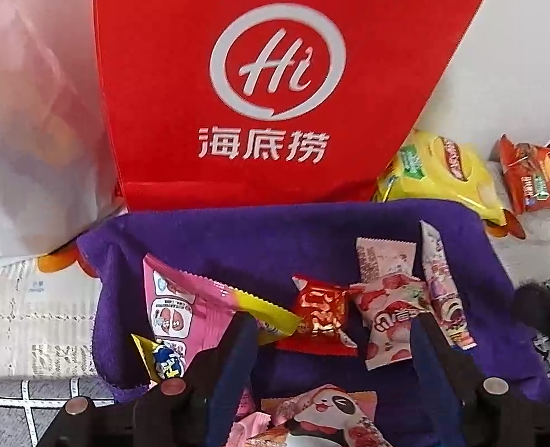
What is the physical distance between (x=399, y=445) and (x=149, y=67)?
286 mm

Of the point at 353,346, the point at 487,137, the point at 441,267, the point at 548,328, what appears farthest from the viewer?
the point at 487,137

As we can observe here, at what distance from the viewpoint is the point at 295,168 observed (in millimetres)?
268

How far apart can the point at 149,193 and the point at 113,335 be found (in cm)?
11.8

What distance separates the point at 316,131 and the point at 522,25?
0.32 meters

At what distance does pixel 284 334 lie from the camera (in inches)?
8.38

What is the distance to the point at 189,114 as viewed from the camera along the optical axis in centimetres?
21.8

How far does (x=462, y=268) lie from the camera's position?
299 millimetres

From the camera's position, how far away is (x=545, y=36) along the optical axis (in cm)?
29.7

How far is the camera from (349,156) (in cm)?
26.5

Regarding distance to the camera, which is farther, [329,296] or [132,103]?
[329,296]

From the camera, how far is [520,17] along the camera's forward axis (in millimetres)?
278

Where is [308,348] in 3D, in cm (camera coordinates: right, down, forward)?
(2.1, 8.8, 23.1)

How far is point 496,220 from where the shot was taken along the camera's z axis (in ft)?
1.18

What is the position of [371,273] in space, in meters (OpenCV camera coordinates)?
(0.081, 0.042, 0.280)

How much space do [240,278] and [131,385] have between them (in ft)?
0.41

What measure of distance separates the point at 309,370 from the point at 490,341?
17.1 centimetres

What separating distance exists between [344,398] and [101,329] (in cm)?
15.9

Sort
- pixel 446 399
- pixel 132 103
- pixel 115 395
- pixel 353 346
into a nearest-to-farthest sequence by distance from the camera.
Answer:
pixel 446 399, pixel 115 395, pixel 132 103, pixel 353 346

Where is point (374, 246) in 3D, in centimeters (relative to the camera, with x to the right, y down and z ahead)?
(8.8, 2.1, 29.7)

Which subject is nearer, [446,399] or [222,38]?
[446,399]

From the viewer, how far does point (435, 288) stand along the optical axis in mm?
269

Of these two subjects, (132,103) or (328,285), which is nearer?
(132,103)
